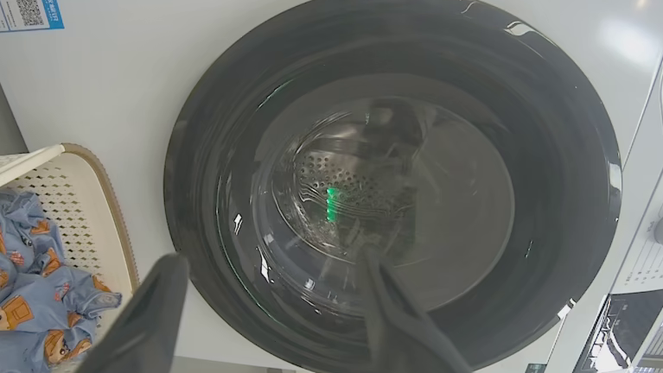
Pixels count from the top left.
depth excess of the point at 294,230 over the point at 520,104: 0.162 meters.
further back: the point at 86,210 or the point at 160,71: The point at 86,210.
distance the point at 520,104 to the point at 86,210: 0.494 meters.
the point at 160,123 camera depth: 0.459 meters.
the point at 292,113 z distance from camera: 0.445 meters.
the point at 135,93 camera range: 0.445 meters.
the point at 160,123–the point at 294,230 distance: 0.215 meters.
